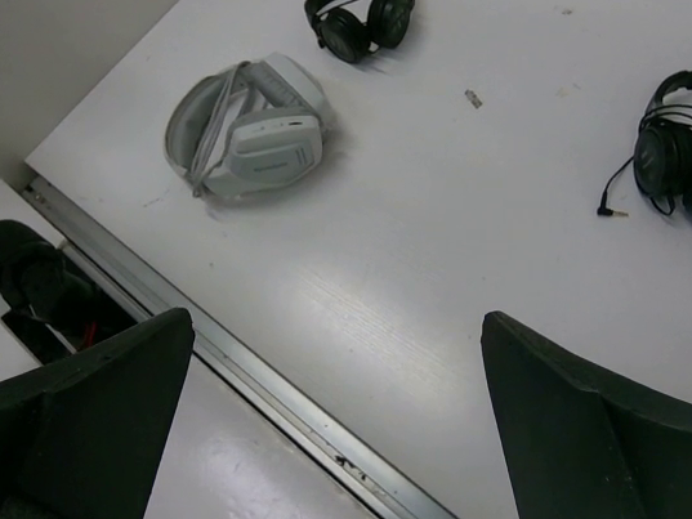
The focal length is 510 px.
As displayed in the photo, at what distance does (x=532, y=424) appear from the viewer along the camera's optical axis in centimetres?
10.7

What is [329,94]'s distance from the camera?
658 millimetres

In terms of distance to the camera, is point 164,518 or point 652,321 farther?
point 164,518

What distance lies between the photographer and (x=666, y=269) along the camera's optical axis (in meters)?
0.460

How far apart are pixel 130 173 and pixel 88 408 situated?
66.6 centimetres

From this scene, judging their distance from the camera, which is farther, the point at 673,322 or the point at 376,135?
the point at 376,135

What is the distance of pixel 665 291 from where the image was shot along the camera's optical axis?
0.453m

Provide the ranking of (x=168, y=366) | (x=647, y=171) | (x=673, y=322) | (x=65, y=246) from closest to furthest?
(x=168, y=366), (x=673, y=322), (x=647, y=171), (x=65, y=246)

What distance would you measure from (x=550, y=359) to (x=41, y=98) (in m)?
0.844

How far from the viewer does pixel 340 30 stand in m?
0.626

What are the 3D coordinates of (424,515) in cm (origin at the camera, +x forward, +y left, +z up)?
(43.2, -6.8, -22.0)

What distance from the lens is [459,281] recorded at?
20.02 inches

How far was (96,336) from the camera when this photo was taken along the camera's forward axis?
586 mm

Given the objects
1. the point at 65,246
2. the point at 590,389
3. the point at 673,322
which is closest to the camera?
the point at 590,389

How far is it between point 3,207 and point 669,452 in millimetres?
852

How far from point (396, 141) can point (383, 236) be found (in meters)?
0.127

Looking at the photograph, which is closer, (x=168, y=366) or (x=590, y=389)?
(x=590, y=389)

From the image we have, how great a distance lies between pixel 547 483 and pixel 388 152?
1.725 ft

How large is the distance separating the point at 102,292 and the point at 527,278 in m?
0.488

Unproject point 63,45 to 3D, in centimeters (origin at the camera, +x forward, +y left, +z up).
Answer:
(73.3, 41.0, 31.1)

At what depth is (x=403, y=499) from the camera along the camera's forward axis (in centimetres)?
44.1

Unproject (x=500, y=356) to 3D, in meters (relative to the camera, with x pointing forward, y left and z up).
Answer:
(0.131, -0.040, -0.025)

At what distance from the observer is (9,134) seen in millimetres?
732
